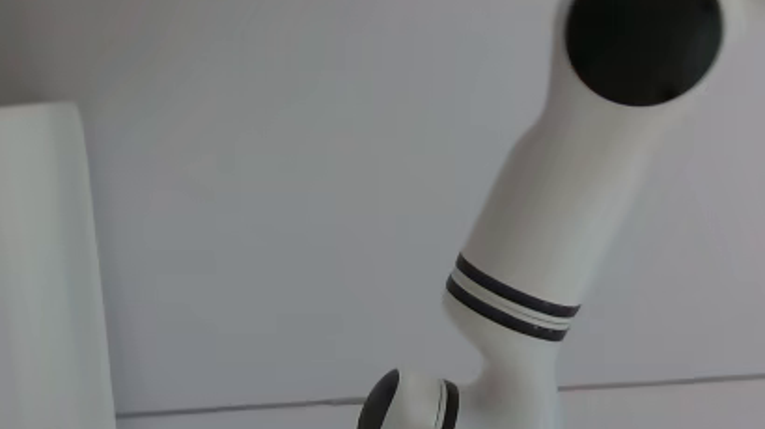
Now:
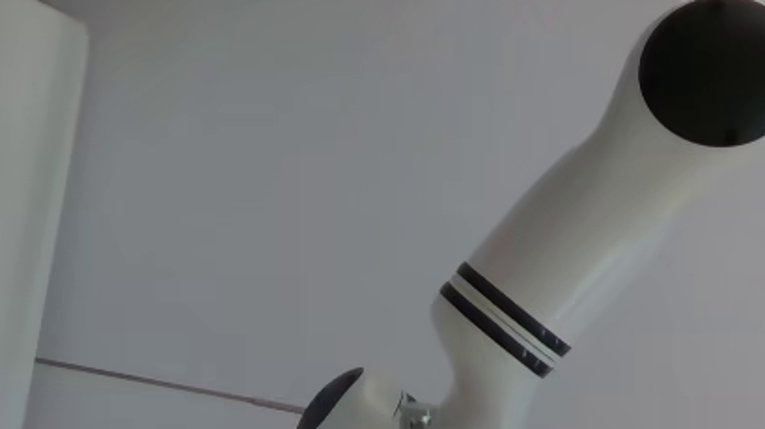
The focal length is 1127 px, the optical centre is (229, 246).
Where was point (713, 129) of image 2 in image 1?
[649, 87]
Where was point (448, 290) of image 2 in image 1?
[452, 285]
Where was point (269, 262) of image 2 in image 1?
[309, 271]
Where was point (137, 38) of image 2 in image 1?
[131, 95]
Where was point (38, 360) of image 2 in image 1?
[119, 418]
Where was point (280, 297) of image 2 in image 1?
[328, 302]
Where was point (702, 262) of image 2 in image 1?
[733, 167]
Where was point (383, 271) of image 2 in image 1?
[420, 253]
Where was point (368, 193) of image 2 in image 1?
[386, 183]
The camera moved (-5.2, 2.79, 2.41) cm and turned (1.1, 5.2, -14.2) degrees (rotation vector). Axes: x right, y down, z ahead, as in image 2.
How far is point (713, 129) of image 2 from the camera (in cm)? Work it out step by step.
In image 1: (649, 87)
Lens distortion: small
Without the rotation = (649, 87) rotated by (-1.1, -5.2, 14.2) degrees = (559, 205)
Shift in x = 559 − 713 = -154 px
Pixels from centre = 559 − 229 = 330 px
Depth = (focal length × move right − pixels from centre × move ahead) / shift = (1127 × (-5.2) − 330 × 2.41) / (-154) = (-5860.4 − 795.3) / (-154) = -6655.7 / (-154) = 43.2 cm
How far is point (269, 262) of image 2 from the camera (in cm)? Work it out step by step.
In image 1: (309, 271)
Lens distortion: small
Without the rotation = (309, 271) rotated by (-1.1, -5.2, 14.2) degrees = (196, 299)
Shift in x = 196 − 269 = -73 px
Pixels from centre = 196 − 229 = -33 px
Depth = (focal length × move right − pixels from centre × move ahead) / shift = (1127 × (-5.2) − (-33) × 2.41) / (-73) = (-5860.4 − (-79.53)) / (-73) = -5780.87 / (-73) = 79.2 cm
